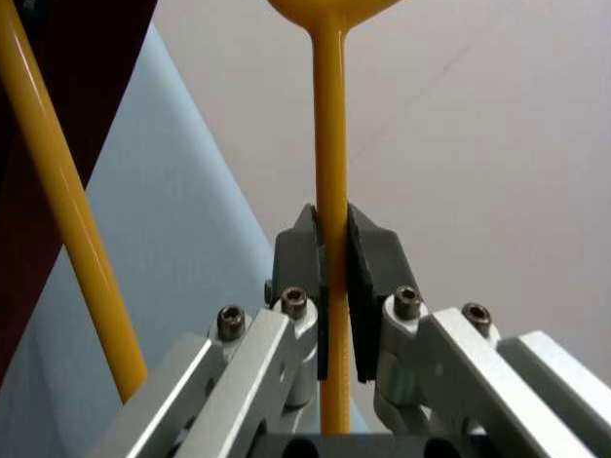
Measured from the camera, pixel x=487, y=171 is 63 cm away.
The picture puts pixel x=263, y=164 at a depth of 69 cm.
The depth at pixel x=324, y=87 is 12 cm.
